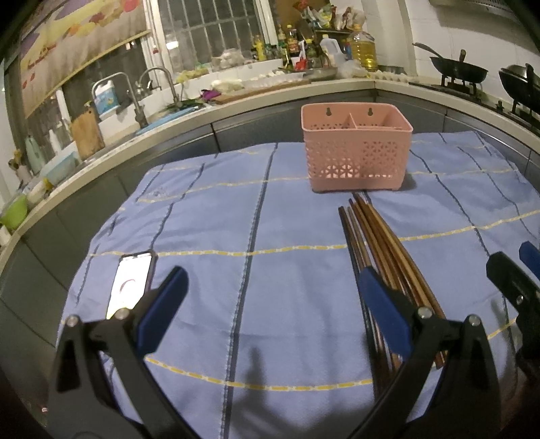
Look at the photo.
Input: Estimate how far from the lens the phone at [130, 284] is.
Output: ~22.8cm
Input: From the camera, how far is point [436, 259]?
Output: ~19.0cm
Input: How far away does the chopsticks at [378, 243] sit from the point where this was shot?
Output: ~22.6cm
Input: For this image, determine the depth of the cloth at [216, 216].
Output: ~31.3cm
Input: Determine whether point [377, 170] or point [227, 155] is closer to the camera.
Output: point [377, 170]
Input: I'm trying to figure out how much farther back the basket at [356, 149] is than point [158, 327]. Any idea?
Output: ~19.1cm
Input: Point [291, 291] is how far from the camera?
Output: ~20.6cm
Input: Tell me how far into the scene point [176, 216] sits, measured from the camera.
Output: ~32.8cm
